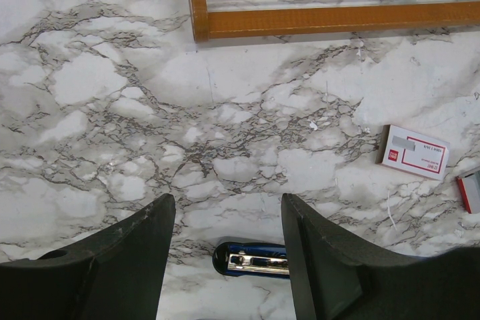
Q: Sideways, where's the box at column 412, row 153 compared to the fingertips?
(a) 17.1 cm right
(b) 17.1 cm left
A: a
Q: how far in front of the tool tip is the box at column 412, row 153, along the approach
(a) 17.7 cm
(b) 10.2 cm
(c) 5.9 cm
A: b
